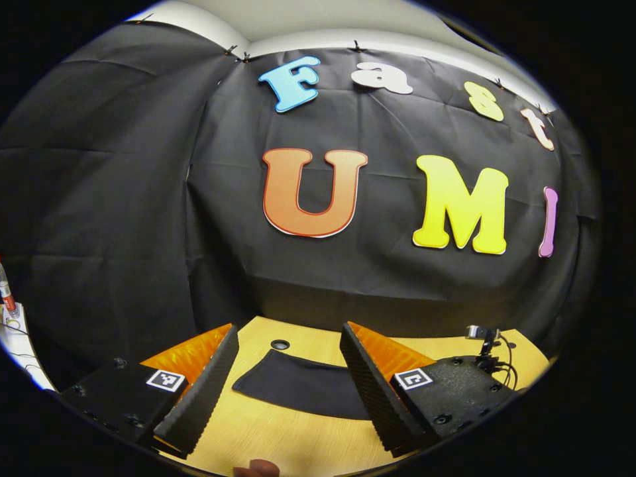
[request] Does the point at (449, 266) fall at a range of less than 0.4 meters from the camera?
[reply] no
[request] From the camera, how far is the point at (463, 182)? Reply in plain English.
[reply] Seen from the camera, the point at (463, 182) lies at a depth of 0.511 meters.
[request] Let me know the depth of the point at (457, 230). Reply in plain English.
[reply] Relative to the camera, the point at (457, 230) sits at a depth of 0.518 meters.
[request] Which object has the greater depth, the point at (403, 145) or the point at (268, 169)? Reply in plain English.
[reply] When the point at (403, 145) and the point at (268, 169) are compared by camera distance, the farther is the point at (268, 169).
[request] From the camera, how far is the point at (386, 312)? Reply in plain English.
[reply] The camera sees the point at (386, 312) at a depth of 0.577 meters.
